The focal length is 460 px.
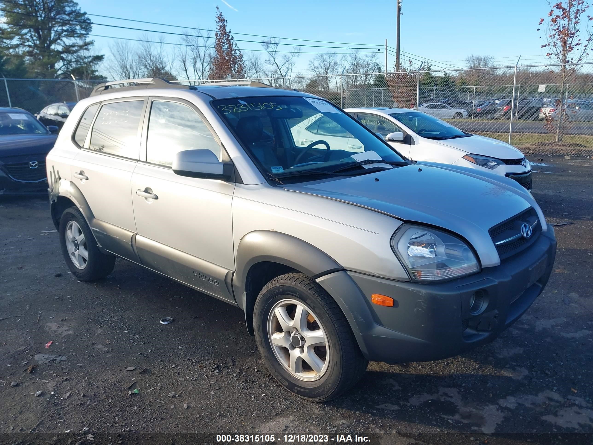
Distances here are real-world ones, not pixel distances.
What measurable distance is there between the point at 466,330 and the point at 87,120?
4009 millimetres

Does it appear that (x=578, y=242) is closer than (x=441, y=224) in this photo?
No

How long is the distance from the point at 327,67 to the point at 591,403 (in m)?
42.2

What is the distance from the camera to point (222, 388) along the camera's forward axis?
306 centimetres

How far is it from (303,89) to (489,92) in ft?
22.4

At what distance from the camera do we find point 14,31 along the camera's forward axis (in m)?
36.8

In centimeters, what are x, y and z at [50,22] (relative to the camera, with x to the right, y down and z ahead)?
(-2000, -1631, 3788)

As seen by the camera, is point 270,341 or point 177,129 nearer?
point 270,341

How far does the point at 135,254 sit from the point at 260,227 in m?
1.63

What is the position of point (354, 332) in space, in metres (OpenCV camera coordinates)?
(0.32, 0.60, 2.54)

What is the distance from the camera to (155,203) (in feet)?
11.9

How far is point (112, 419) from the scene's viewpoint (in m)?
2.78

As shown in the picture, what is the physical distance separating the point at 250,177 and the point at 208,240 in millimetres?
568

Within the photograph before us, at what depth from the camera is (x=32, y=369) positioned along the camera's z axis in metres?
3.33

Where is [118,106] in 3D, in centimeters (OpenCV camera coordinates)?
(-164, -107, 428)

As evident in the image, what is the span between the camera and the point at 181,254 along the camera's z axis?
3.55 m

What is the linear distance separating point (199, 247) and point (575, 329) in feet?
9.80

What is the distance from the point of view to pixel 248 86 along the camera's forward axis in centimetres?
419

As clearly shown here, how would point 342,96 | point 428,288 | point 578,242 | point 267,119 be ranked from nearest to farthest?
point 428,288 → point 267,119 → point 578,242 → point 342,96

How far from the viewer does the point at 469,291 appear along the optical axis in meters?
2.38

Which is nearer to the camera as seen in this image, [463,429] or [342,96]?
[463,429]

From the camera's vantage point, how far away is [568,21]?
1449 centimetres

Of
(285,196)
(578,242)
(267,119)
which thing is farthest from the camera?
(578,242)
